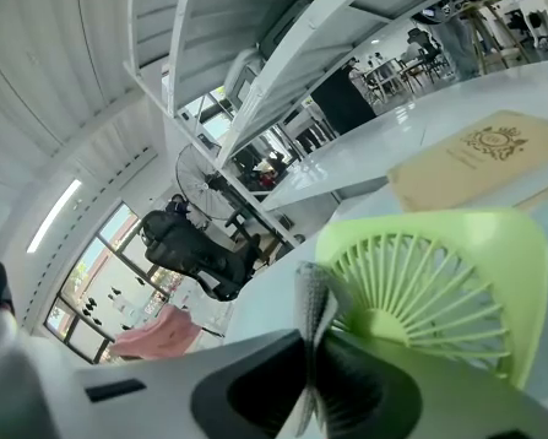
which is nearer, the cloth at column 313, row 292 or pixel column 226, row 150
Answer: Going with the cloth at column 313, row 292.
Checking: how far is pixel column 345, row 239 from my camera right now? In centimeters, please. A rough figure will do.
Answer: Around 11 cm.
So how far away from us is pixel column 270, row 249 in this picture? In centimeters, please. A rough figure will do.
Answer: That's 225 cm.
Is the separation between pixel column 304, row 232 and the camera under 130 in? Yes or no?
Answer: yes
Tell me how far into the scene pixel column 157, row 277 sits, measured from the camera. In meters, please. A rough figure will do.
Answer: Looks like 3.77 m.
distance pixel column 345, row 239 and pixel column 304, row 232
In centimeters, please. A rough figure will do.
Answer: I get 203 cm.
